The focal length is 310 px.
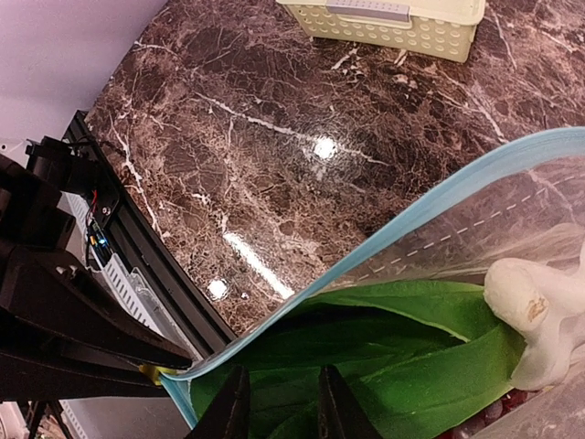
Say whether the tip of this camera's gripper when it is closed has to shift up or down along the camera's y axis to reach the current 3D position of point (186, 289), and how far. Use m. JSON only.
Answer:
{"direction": "down", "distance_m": 0.033}

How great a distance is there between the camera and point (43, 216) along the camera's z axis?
0.332 feet

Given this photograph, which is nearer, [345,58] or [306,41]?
[345,58]

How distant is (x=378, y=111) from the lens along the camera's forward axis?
0.30 meters

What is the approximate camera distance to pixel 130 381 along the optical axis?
0.10 meters

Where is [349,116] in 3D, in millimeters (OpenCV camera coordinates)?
(69, -108, 311)

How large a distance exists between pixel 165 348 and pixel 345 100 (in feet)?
0.97

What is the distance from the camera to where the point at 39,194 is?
0.10m

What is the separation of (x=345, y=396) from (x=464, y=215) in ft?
0.74

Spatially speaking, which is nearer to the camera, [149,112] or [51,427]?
[149,112]

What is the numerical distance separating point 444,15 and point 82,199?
591 mm

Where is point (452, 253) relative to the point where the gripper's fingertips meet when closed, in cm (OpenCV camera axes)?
(14.5, -2.3, 14.8)

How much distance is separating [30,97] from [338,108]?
1.925 feet

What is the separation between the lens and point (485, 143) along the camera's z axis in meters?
0.25

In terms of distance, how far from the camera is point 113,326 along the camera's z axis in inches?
3.65

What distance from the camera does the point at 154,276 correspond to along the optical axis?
0.39 m

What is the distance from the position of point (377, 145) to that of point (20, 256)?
29.6 cm

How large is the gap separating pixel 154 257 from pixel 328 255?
0.773 feet

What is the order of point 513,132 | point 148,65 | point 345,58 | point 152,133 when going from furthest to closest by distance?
point 148,65 → point 152,133 → point 345,58 → point 513,132

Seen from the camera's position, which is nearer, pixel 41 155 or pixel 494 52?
pixel 494 52

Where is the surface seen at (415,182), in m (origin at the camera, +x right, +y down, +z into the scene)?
(0.124, -0.035, 0.277)

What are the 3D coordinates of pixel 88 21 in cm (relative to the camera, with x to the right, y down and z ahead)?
(-37.1, -37.5, 42.9)

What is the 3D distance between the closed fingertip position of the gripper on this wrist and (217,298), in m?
0.27

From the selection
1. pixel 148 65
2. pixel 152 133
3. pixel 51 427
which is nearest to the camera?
pixel 152 133

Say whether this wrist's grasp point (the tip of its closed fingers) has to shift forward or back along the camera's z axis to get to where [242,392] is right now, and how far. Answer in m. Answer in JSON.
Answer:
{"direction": "back", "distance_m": 0.018}

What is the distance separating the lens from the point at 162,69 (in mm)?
446

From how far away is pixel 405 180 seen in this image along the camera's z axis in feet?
0.92
